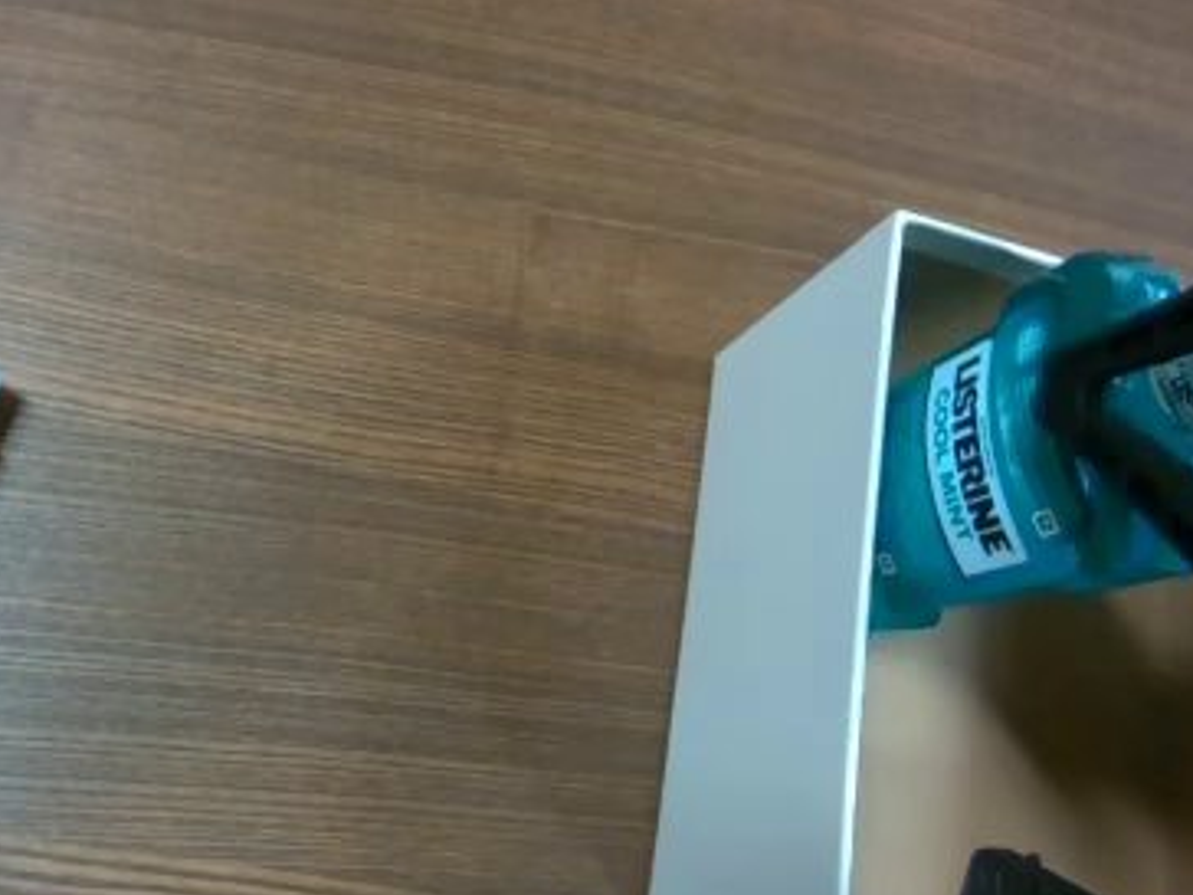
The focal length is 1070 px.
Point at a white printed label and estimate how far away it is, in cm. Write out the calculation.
Pixel: (975, 516)
Opposite edges: (952, 358), (985, 571)
Apparent span = sqrt((985 - 952)**2 + (571 - 358)**2) = 216 px
Physical span ~ 5.2 cm
Depth = focal length * physical span / apparent span = 1070 * 5.2 / 216 = 25.8 cm
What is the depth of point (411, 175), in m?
0.354
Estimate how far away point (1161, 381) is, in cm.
20.5
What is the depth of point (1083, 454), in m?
0.220
